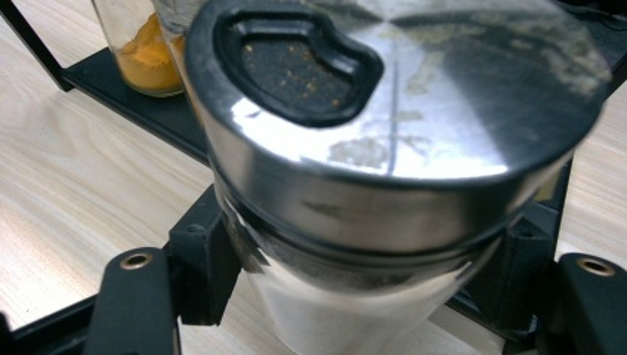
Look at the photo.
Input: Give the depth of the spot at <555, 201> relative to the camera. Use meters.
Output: In camera coordinates, the spot at <555, 201> has a depth of 0.221m.
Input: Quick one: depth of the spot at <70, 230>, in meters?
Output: From the lens, the spot at <70, 230> is about 0.206m away.
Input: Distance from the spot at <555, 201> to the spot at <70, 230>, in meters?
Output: The distance separating the spot at <70, 230> and the spot at <555, 201> is roughly 0.326m.
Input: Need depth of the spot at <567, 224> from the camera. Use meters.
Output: The spot at <567, 224> appears at a camera distance of 0.221m.
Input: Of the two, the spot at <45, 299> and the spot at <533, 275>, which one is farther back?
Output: Of the spot at <45, 299> and the spot at <533, 275>, the one with the larger depth is the spot at <45, 299>.
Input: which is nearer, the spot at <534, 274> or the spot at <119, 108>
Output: Checking the spot at <534, 274> against the spot at <119, 108>, the one with less depth is the spot at <534, 274>.
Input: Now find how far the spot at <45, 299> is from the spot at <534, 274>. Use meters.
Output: The segment joining the spot at <534, 274> and the spot at <45, 299> has a length of 0.232m.
